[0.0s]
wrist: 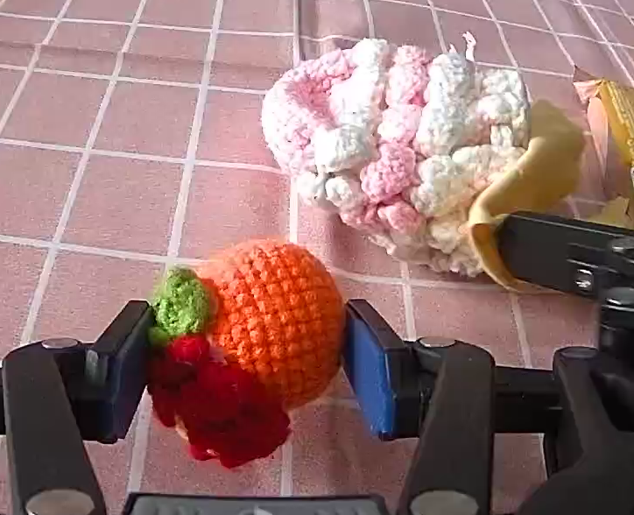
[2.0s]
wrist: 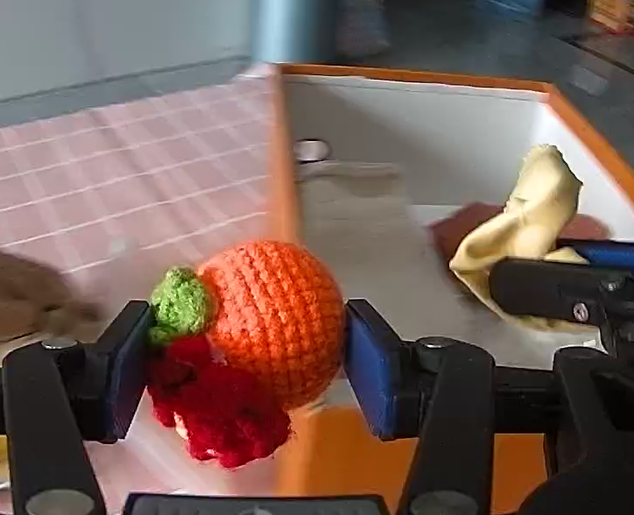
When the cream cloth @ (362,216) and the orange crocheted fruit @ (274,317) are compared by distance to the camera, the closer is the orange crocheted fruit.
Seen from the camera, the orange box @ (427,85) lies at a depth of 44.6 centimeters.
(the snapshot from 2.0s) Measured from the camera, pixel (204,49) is 168.4 centimeters away.
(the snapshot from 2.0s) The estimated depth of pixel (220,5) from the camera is 162.8 centimeters.
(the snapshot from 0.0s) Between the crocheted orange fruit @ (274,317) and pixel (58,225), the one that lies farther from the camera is pixel (58,225).
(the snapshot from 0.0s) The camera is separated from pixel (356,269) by 21.5 centimeters.
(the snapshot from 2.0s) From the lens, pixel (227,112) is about 61.4 centimeters away.
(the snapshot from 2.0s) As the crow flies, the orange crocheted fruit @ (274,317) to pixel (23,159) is 46.2 centimeters.
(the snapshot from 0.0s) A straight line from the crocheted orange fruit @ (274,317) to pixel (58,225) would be 10.8 centimeters long.
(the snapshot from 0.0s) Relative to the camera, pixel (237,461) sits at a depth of 13.6 centimeters.
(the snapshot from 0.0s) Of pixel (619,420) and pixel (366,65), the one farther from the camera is pixel (366,65).
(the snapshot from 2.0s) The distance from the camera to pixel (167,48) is 161.4 centimeters.
